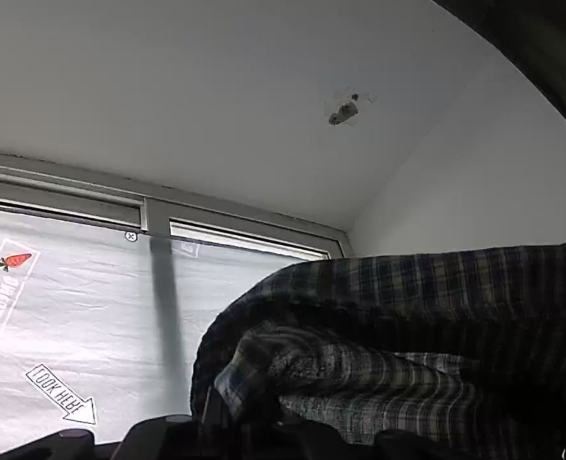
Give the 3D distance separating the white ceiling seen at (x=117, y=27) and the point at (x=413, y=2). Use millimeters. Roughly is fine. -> 607 millimetres.
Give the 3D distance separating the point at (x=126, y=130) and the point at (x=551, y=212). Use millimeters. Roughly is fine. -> 944 millimetres.
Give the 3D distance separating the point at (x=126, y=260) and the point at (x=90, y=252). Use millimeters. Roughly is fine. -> 79 millimetres.
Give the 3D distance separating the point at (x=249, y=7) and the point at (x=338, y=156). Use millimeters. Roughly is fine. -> 484 millimetres.
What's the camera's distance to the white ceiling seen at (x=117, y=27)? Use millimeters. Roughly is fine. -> 837 millimetres.
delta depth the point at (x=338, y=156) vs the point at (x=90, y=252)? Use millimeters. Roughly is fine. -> 297 millimetres.
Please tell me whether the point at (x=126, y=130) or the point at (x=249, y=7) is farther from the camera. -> The point at (x=126, y=130).
